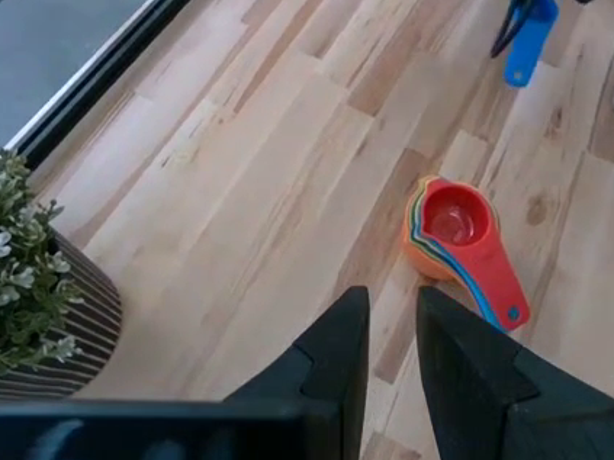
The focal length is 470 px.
> Would moving the gripper 0.078 m in its pointing direction leave it still before the potted green plant seen at column 5, row 318? Reply YES or NO.
YES.
> Should the TCP slide left or right to align with the potted green plant seen at column 5, row 318?
Left.
> To center the gripper's aim on the potted green plant seen at column 5, row 318, which vertical direction in the camera picture?
Down.
